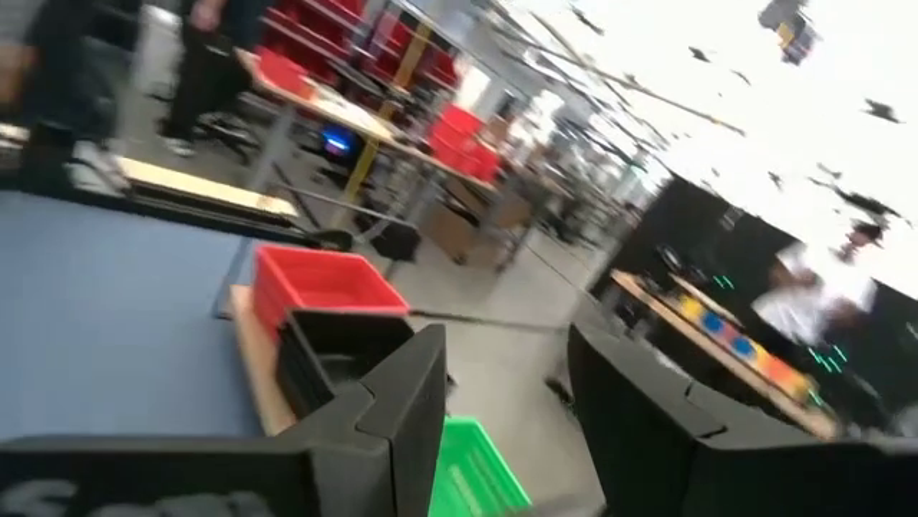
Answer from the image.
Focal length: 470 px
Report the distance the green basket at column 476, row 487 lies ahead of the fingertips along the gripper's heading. approx. 221 mm
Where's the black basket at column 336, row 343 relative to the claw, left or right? left
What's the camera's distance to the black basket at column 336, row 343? approx. 469 mm
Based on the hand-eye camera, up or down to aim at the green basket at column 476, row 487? down
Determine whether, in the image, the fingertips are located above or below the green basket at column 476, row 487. above
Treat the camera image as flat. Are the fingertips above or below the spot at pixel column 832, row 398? above
